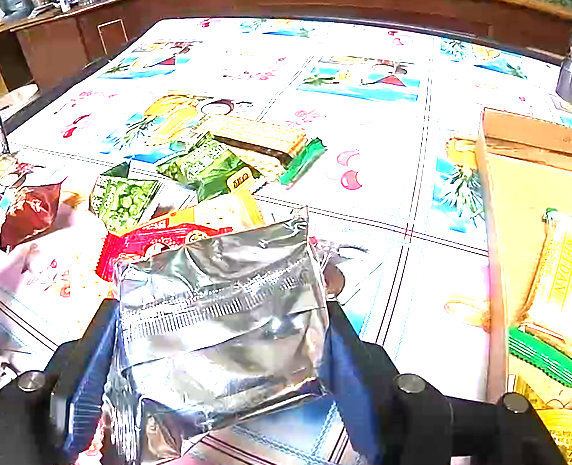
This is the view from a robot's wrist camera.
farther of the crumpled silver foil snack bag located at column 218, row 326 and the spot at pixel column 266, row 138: The spot at pixel column 266, row 138.
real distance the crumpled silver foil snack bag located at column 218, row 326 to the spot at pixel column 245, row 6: 128.7 cm.
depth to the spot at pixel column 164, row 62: 46.0 cm.
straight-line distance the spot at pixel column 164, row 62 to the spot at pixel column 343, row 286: 41.0 cm.
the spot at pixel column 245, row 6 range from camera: 111.7 cm.
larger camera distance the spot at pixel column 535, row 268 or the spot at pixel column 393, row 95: The spot at pixel column 393, row 95.
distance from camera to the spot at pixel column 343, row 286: 20.5 cm.
